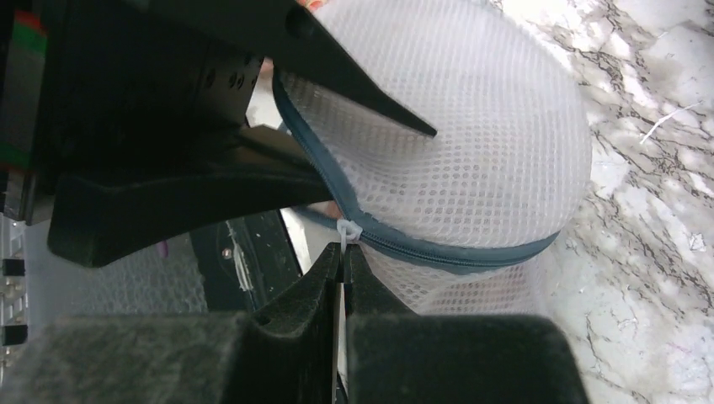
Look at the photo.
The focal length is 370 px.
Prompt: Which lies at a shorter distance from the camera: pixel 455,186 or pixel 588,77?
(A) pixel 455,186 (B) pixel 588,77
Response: A

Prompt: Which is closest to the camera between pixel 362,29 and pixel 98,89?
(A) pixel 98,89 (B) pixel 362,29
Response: A

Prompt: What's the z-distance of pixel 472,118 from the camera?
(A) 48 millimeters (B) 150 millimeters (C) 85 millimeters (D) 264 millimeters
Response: B

